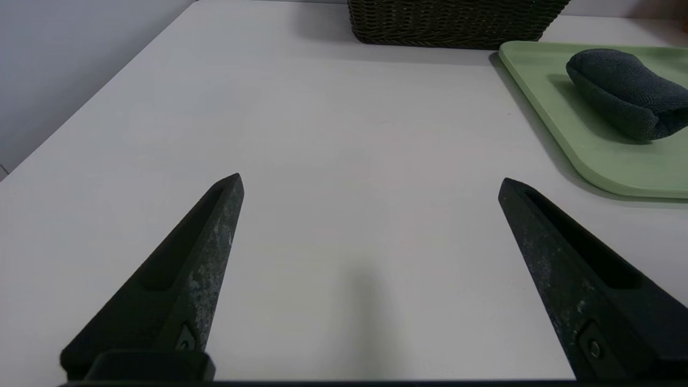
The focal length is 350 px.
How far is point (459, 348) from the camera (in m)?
0.171
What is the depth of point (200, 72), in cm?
37.3
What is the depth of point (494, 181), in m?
0.259
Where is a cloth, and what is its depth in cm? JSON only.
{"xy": [626, 99], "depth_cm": 29.0}
